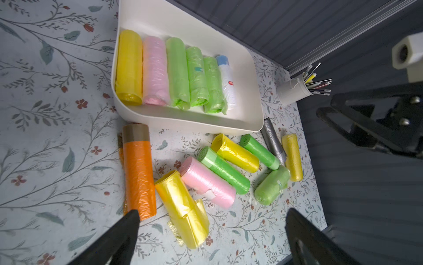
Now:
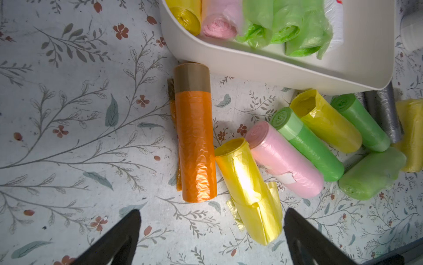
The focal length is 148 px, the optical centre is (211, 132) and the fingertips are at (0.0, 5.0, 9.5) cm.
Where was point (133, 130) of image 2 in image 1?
[86, 173]
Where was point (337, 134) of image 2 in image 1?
[241, 160]
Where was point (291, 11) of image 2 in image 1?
[200, 91]
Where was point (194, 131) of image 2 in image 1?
[137, 168]
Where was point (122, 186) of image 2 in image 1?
[73, 221]
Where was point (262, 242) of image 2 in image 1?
[193, 245]
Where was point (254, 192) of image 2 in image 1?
[183, 206]
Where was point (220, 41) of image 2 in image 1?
[157, 107]
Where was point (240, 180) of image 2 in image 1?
[173, 199]
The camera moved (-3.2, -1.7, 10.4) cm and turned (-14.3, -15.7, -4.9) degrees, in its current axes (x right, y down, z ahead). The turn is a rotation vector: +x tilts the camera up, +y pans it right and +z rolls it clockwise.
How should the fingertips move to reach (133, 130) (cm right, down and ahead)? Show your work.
In image 1: (86, 173)
Lens distortion: small
Corrected for the turn = (86, 173) rotated by (14.3, 15.7, 4.9) degrees = (145, 124)
Disparity in x = 145 - 133 = 12 px
Pixels from centre = 145 - 211 = -66 px
Depth = (focal length × move right - pixels from centre × move ahead) / disparity = (148 × (-3.2) - (-66) × 10.4) / 12 = (-473.6 - (-686.4)) / 12 = 212.8 / 12 = 17.7 cm
Right of the camera = (x - centre x) × depth / focal length = (133 - 211) × 17.7 / 148 = -9.3 cm
Down from the camera = (y - centre y) × depth / focal length = (130 - 132) × 17.7 / 148 = -0.2 cm
From the fingertips = (right, down, depth) - fingertips = (-9.3, -0.2, 17.7) - (0.0, 5.0, 9.5) = (-9.3, -5.2, 8.2) cm
Would the fingertips close on that exact spot? no
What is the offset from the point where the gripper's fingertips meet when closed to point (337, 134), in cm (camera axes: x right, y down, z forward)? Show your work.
In image 1: (241, 160)
Lens distortion: small
Corrected for the turn = (241, 160) rotated by (14.3, 15.7, 4.9) degrees = (285, 128)
Disparity in x = 285 - 337 = -52 px
Pixels from centre = 285 - 211 = 74 px
Depth = (focal length × move right - pixels from centre × move ahead) / disparity = (148 × (-3.2) - 74 × 10.4) / (-52) = (-473.6 - 769.6) / (-52) = -1243.2 / (-52) = 23.9 cm
Right of the camera = (x - centre x) × depth / focal length = (337 - 211) × 23.9 / 148 = 20.3 cm
Down from the camera = (y - centre y) × depth / focal length = (134 - 132) × 23.9 / 148 = 0.3 cm
From the fingertips = (right, down, depth) - fingertips = (20.3, 0.3, 23.9) - (0.0, 5.0, 9.5) = (20.3, -4.7, 14.4) cm
Would the fingertips close on that exact spot? no
